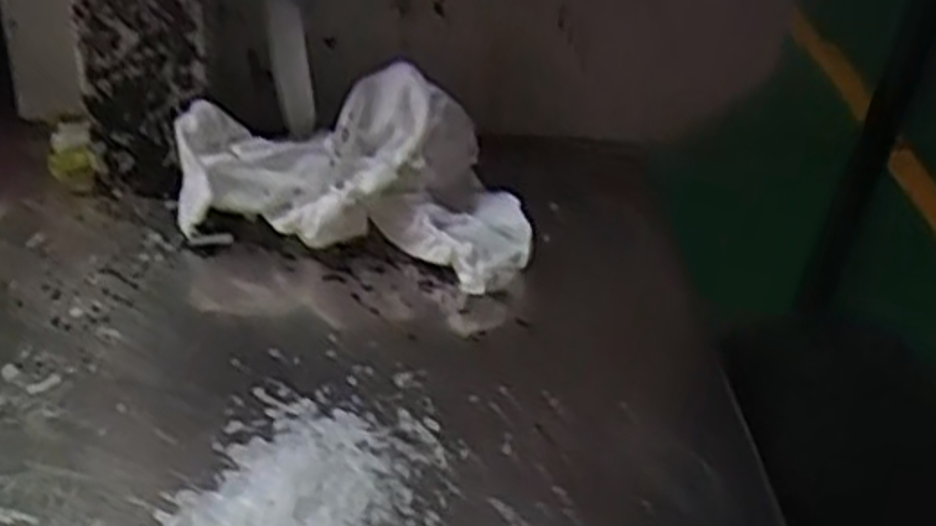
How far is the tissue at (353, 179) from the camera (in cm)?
34.3
